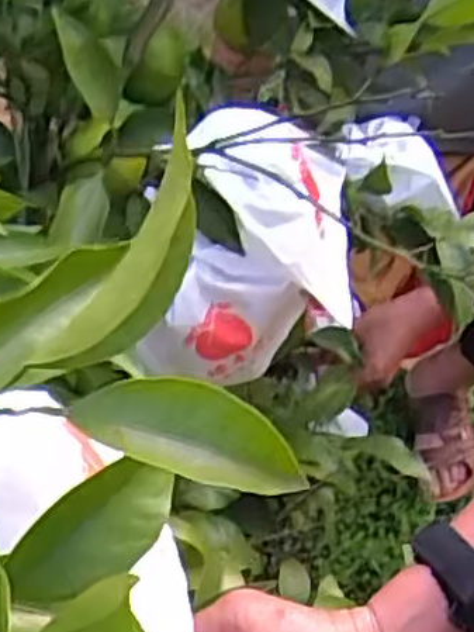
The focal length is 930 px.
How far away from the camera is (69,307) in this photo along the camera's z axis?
0.29 m

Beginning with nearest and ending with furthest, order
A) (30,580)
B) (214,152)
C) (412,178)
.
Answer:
(30,580) < (214,152) < (412,178)

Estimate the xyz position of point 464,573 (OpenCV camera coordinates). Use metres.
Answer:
(0.107, 0.121, 0.422)

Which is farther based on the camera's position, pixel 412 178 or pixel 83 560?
pixel 412 178

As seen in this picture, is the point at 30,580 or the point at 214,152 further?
the point at 214,152

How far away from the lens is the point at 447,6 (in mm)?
466

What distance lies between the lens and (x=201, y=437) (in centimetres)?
25.8

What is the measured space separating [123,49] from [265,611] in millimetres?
437

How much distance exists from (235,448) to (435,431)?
116.5 centimetres

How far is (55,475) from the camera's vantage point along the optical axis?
30.5cm

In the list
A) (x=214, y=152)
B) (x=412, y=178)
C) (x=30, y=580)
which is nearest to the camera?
(x=30, y=580)

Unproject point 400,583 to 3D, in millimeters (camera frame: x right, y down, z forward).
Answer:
(79, 131, 441)

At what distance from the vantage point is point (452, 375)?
1344 millimetres

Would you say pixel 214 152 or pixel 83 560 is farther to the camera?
pixel 214 152

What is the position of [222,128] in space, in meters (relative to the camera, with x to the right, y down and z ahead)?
(-0.008, -0.123, 0.648)

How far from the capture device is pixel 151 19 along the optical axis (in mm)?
695

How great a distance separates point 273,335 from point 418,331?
0.39 m

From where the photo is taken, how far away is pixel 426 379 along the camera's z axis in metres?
1.35

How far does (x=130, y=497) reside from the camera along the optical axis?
0.28 m

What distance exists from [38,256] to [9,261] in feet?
0.05

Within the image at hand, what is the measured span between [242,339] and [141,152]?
0.14 meters

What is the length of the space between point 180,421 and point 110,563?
49mm

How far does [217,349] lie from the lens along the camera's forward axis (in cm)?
66.9
